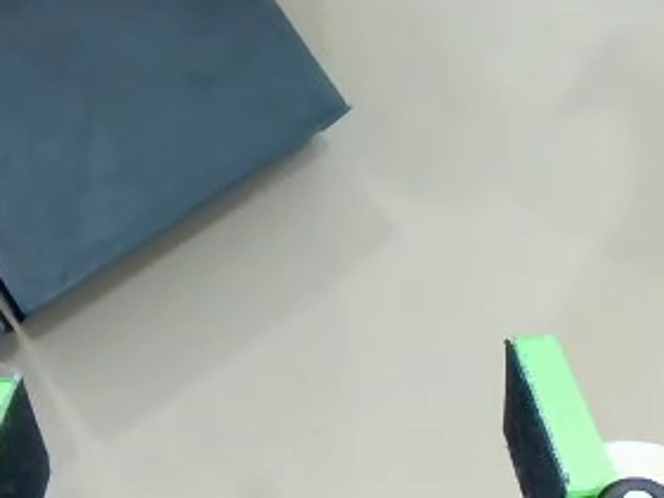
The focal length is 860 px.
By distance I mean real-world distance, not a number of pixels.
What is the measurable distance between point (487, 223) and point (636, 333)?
0.123m

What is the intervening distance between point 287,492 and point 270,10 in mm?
273

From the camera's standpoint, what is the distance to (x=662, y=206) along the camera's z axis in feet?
1.879

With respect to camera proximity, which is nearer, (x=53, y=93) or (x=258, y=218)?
(x=53, y=93)

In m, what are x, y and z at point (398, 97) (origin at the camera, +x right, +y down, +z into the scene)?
(0.045, -0.100, 0.566)

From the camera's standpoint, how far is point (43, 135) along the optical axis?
42.8cm

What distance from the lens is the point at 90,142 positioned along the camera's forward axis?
436mm

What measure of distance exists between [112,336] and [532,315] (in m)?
0.254

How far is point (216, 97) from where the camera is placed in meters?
0.462

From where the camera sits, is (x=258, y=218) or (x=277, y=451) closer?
(x=277, y=451)

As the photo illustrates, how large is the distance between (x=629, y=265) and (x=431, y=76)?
0.186m

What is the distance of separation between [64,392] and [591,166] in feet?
1.221

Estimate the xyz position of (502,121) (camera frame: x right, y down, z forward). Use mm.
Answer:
(117, -85, 574)

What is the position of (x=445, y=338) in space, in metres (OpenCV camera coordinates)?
(0.068, 0.054, 0.512)

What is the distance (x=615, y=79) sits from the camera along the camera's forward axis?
60.5 centimetres

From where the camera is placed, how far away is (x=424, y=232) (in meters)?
0.535

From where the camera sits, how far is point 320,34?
575 millimetres

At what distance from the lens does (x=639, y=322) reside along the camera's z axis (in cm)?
53.7

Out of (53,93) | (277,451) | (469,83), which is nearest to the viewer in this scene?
(53,93)

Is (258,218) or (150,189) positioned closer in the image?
(150,189)

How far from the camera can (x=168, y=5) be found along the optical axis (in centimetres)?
46.1

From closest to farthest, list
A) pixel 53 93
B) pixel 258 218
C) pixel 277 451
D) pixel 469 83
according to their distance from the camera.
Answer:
pixel 53 93 < pixel 277 451 < pixel 258 218 < pixel 469 83

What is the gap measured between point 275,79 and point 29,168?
0.478ft
